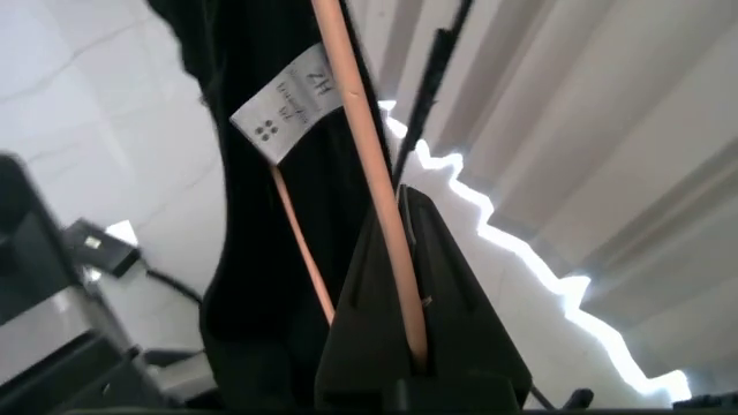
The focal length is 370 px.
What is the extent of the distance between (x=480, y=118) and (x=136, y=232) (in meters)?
1.121

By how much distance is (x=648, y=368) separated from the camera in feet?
3.381

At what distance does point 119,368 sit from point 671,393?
1.317 m

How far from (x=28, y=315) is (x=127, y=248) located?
0.835 meters

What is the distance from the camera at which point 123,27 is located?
160.2 centimetres

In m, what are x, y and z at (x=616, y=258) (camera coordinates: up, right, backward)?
(-0.142, 0.692, -1.014)

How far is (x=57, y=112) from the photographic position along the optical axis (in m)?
1.318

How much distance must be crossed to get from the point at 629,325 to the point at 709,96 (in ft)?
2.132

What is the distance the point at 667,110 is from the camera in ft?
2.587

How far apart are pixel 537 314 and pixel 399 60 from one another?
95.8 centimetres

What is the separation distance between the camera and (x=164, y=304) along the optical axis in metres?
1.014

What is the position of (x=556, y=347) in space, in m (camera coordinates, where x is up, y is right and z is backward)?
(-0.411, 0.559, -1.078)

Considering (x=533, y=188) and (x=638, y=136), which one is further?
(x=533, y=188)

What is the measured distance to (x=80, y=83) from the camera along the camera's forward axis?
1400mm

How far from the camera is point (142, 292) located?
1.023 meters

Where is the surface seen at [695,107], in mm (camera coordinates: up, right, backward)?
(205, 679, -750)

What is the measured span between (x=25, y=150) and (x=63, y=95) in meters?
0.269

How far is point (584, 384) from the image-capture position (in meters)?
1.023

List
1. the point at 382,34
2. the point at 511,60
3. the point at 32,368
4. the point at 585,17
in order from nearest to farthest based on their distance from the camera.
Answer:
the point at 32,368 < the point at 585,17 < the point at 511,60 < the point at 382,34

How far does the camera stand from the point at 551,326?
1110 millimetres

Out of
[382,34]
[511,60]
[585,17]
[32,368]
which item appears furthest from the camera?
[382,34]

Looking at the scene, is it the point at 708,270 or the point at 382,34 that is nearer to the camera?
the point at 708,270

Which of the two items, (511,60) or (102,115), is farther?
(102,115)
